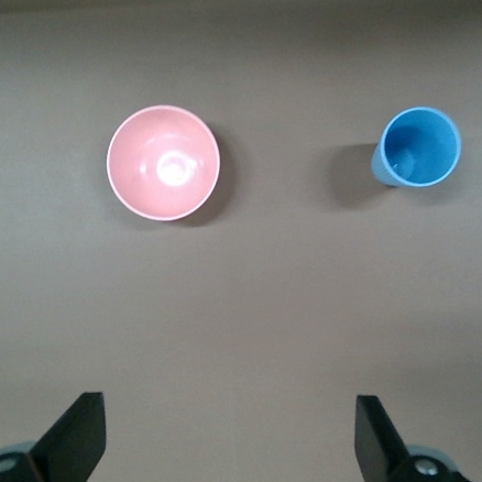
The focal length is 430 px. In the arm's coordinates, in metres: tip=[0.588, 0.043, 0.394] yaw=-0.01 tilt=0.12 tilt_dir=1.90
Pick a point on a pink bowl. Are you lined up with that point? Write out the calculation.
Pink bowl: pixel (163, 151)
Spot straight below the gripper: (264, 295)
Error right in the picture ~ -0.127 m
Error up in the picture ~ 0.187 m
Picture right, in the arm's axes = (cos(yaw), sin(yaw)) = (cos(-0.01), sin(-0.01)) = (1.000, -0.010)
Picture up, in the arm's axes = (-sin(yaw), cos(yaw)) = (0.010, 1.000)
Move = error right * picture right + error up * picture up = -0.127 * (1.000, -0.010) + 0.187 * (0.010, 1.000) = (-0.125, 0.188) m
Goal = tip + move = (0.588, 0.043) + (-0.125, 0.188) = (0.463, 0.231) m
Distance to move = sqrt((-0.125)**2 + 0.188**2) = 0.226 m
Lined up (within 0.02 m)? 0.226 >= 0.02, so no
